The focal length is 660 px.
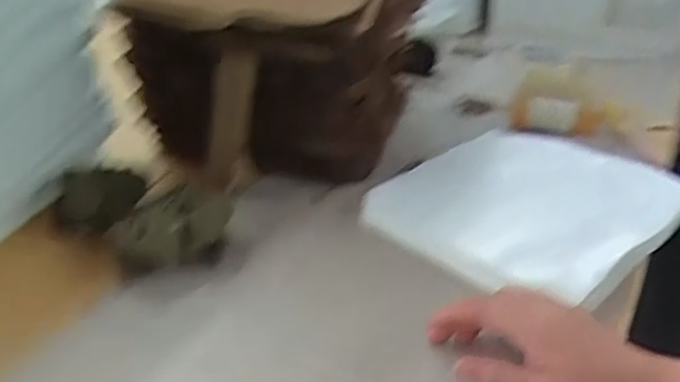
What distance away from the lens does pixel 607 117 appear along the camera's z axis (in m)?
0.778

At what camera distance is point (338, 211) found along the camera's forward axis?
0.638m

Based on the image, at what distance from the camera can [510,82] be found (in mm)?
955

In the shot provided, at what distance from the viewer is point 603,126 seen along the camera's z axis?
0.776 metres

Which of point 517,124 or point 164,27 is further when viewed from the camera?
point 517,124

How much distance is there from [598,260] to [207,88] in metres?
0.416

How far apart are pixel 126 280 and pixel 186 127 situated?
30.6 cm

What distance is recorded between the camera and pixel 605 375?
0.414 m

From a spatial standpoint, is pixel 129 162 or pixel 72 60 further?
pixel 129 162

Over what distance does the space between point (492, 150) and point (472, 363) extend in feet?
1.041

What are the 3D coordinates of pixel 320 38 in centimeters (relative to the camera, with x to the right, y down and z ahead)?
(-1.6, -12.2, 52.7)

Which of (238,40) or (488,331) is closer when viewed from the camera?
(488,331)

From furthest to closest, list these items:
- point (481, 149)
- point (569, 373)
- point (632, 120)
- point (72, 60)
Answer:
point (632, 120) → point (481, 149) → point (72, 60) → point (569, 373)

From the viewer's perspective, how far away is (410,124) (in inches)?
31.48

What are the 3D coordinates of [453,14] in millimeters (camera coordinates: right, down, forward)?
(178, -277, 1040)

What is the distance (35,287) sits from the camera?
1.669 ft

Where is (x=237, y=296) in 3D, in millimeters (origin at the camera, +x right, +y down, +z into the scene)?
(-80, 83, 520)

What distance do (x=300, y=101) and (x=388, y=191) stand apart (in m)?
0.118

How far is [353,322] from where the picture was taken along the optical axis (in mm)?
493

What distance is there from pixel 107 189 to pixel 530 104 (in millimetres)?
498

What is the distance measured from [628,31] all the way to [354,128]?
52.2 centimetres

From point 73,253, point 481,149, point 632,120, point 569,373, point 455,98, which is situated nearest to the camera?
point 569,373

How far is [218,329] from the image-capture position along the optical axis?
18.76 inches
